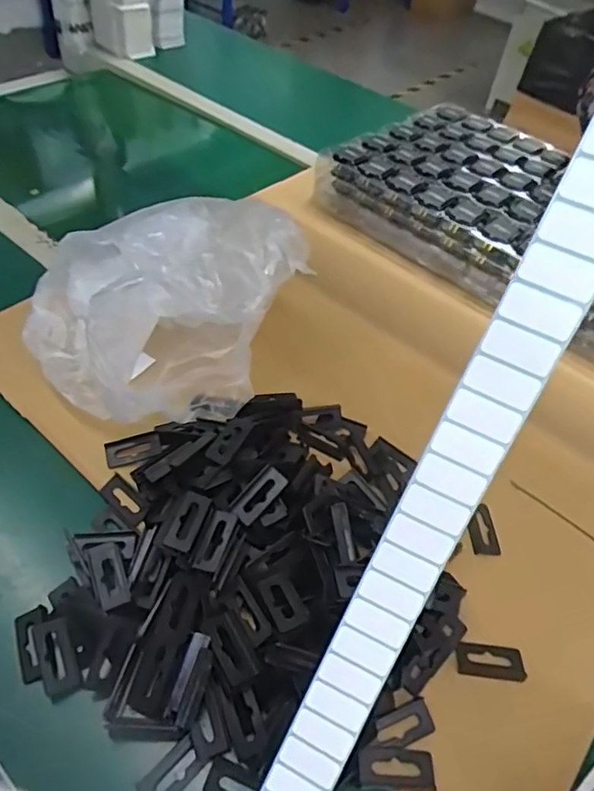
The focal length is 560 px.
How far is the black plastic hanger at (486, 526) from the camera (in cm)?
47.3
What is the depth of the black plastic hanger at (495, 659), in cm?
40.5
